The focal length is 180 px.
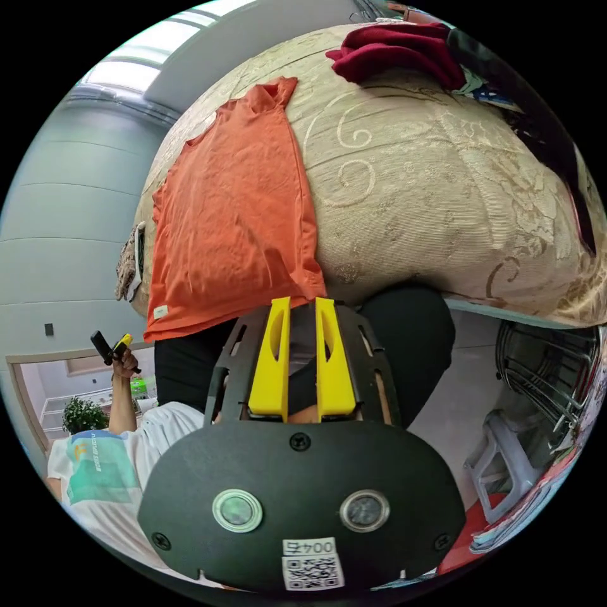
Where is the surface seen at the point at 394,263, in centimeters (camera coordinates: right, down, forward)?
(11.7, -5.9, 21.0)

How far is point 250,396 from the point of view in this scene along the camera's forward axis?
6.5 cm

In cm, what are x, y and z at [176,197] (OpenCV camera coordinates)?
(-51.5, -44.8, 51.8)

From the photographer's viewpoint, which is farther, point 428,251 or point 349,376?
point 428,251

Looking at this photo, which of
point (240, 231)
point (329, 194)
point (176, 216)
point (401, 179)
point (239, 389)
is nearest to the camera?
point (239, 389)

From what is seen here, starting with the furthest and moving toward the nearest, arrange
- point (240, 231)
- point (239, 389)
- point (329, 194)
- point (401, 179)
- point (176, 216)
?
1. point (176, 216)
2. point (240, 231)
3. point (329, 194)
4. point (401, 179)
5. point (239, 389)

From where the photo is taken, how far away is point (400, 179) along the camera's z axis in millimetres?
181

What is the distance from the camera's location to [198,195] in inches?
16.94

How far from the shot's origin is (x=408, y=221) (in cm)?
18.3

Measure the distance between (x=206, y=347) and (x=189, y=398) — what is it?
0.494 feet

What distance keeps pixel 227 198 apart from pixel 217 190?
76 mm

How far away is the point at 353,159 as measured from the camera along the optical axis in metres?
0.212

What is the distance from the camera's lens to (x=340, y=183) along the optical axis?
8.84 inches

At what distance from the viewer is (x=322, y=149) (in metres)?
0.239

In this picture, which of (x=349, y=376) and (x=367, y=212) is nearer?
(x=349, y=376)

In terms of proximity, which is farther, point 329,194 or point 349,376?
point 329,194

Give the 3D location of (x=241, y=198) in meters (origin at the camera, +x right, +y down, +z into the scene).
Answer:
(-0.138, -0.241, 0.328)

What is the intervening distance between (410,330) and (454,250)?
0.382 ft

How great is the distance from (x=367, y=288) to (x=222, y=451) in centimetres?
25.2

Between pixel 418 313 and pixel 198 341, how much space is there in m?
0.524

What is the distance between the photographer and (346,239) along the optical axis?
22.9 cm

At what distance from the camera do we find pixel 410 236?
18.7 centimetres

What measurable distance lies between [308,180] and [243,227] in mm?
152
